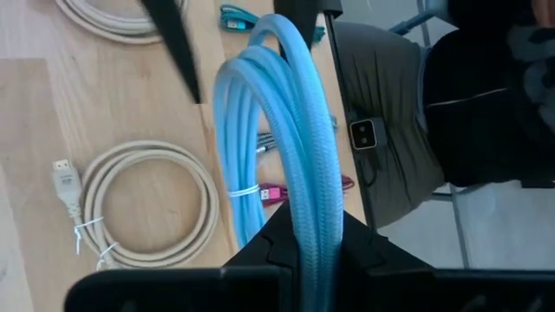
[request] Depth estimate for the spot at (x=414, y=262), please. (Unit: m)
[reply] about 0.061 meters
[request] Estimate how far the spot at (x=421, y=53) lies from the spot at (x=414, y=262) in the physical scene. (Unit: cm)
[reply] about 95.0 centimeters
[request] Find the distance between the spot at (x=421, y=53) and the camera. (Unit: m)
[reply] about 0.850 meters
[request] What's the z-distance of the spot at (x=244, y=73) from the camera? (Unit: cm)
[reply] about 10.1 centimeters
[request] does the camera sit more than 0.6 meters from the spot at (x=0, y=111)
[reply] no
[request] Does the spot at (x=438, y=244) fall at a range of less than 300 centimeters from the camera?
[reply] yes
